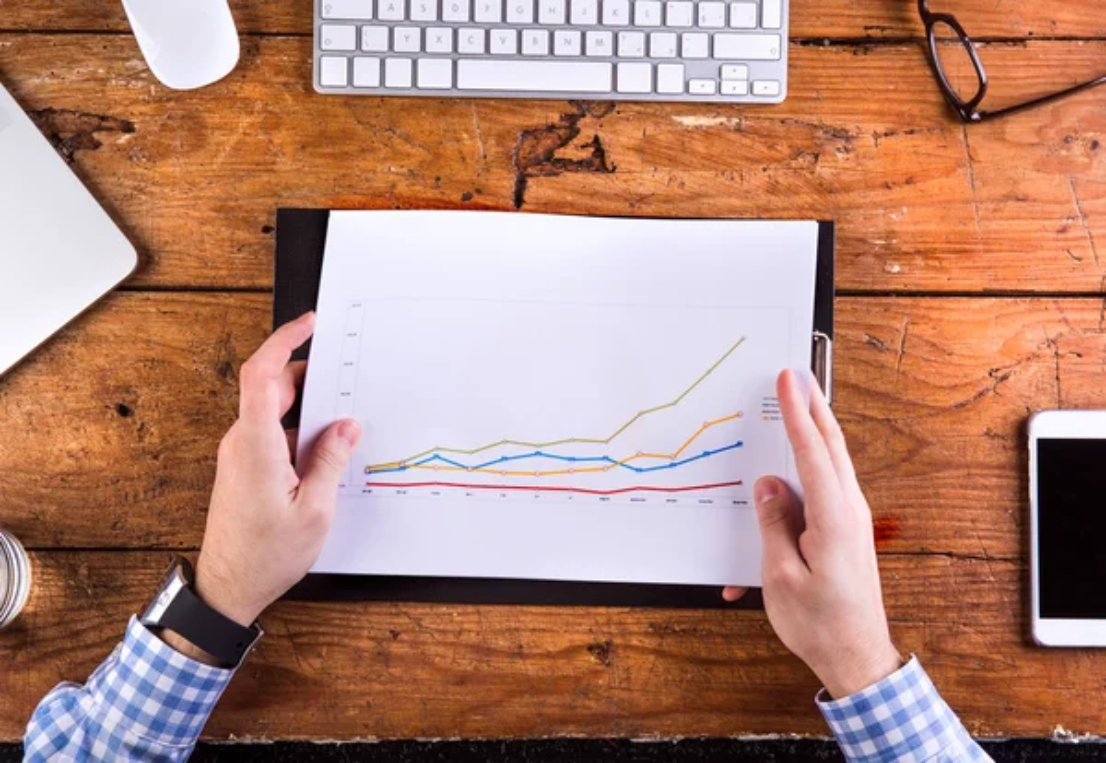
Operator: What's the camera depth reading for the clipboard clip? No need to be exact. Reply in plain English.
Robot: Approximately 74 centimetres.
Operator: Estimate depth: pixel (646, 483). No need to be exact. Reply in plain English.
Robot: About 73 centimetres from the camera.
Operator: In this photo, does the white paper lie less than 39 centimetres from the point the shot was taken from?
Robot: no
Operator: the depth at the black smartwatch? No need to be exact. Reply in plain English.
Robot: Its depth is about 70 centimetres.
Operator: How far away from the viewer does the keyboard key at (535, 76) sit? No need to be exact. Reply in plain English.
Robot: About 74 centimetres.
